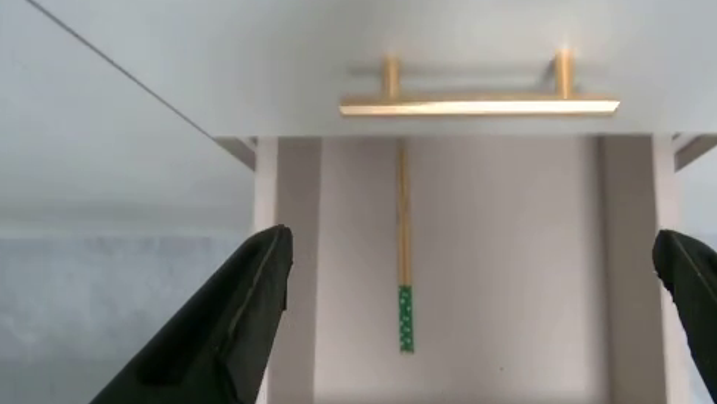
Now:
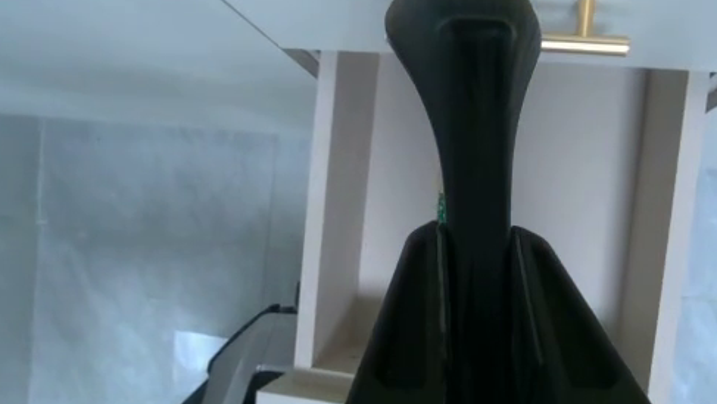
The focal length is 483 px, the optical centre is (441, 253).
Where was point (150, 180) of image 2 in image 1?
[59, 298]
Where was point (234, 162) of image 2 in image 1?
[160, 270]
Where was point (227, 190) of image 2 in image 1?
[152, 302]
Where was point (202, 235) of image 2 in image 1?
[122, 355]
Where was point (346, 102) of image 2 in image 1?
[289, 192]
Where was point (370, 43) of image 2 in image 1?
[315, 125]
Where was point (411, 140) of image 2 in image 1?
[363, 228]
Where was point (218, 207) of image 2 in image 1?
[142, 321]
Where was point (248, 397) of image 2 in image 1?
out of view
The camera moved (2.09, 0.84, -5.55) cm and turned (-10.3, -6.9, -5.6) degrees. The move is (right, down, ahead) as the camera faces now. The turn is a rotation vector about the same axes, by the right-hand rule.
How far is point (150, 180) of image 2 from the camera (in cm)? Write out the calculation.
Same point in image 1: (59, 298)
Lens distortion: small
Corrected for the turn = (59, 298) rotated by (10.3, 6.9, 5.6) degrees = (146, 179)
Parallax in x = 146 - 150 = -4 px, too small to triangulate
Depth ≈ 102.8 cm
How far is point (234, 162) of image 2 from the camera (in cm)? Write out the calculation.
Same point in image 1: (160, 270)
Lens distortion: small
Corrected for the turn = (160, 270) rotated by (10.3, 6.9, 5.6) degrees = (234, 161)
Parallax in y = 161 - 162 = -1 px, too small to triangulate
Depth ≈ 99.5 cm
